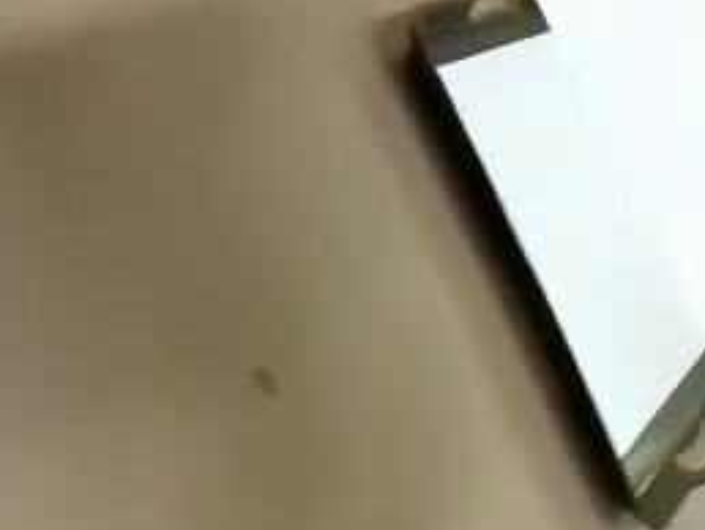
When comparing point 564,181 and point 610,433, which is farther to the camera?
point 564,181

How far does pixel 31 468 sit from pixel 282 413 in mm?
140

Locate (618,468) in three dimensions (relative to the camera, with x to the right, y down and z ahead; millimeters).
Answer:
(177, 133, 628)

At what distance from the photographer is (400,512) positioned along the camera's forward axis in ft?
1.686

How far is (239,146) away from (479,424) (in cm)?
21.8

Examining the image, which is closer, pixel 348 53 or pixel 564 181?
pixel 348 53

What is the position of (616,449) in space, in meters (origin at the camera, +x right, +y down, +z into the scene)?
(0.174, 0.120, 0.627)

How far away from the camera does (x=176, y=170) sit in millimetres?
482

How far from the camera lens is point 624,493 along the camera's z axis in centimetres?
63.7

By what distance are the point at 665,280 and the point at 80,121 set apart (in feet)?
1.691

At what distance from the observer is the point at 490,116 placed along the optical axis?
67.4 cm

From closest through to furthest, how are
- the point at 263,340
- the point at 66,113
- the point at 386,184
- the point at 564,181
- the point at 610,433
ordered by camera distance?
the point at 66,113
the point at 263,340
the point at 386,184
the point at 610,433
the point at 564,181

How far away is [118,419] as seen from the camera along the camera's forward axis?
1.363 ft

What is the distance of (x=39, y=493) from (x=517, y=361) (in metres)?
0.339

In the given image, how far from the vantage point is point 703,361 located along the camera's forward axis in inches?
31.20

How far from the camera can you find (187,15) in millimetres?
520

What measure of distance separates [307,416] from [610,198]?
1.232ft

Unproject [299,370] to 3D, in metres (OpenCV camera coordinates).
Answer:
(-0.027, 0.053, 0.497)

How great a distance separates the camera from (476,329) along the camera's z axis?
1.983 ft

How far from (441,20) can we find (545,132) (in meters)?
0.126

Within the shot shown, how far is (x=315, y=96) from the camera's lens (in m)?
0.568

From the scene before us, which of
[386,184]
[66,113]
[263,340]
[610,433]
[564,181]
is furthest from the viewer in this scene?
[564,181]
